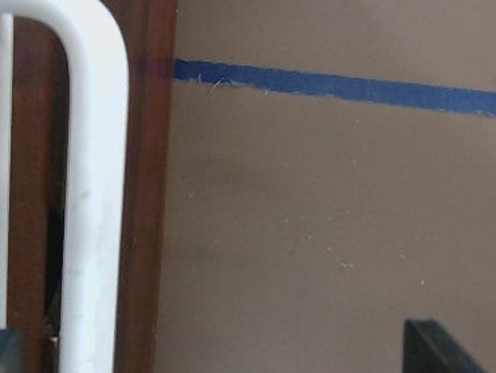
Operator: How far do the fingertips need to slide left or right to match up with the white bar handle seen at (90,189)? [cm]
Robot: 2.6 centimetres to the left.
